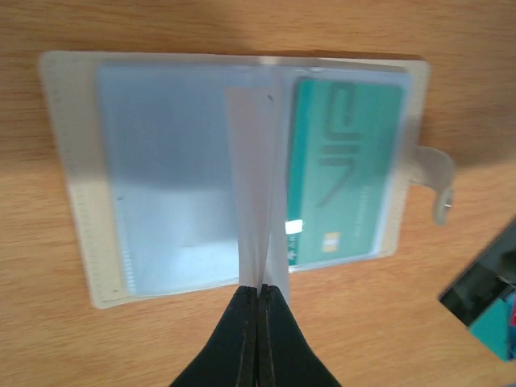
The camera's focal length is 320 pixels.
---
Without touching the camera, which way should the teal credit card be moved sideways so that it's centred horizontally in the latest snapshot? Left.
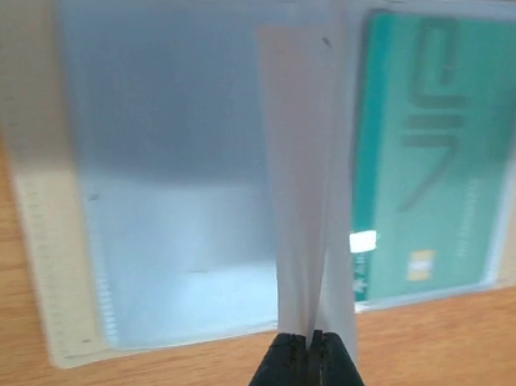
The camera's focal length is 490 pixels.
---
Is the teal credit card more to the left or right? Right.
